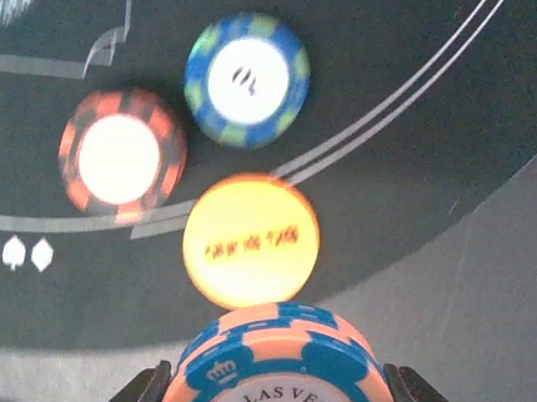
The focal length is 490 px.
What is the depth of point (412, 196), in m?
0.181
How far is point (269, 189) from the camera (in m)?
0.176
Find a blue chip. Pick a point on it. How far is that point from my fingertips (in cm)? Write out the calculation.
Where the fingertips would meet: pixel (276, 392), depth ≈ 9.6 cm
Blue chip: pixel (246, 76), depth ≈ 16.4 cm
Ahead = object depth − fingertip depth = 16.4 − 9.6 = 6.8 cm
Right of the fingertips ≈ -0.8 cm
Down from the fingertips ≈ -8.2 cm
Distance = √(ahead² + right² + down²) = √(6.8² + (-0.8)² + (-8.2)²) = 10.7 cm
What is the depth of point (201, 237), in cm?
17.9
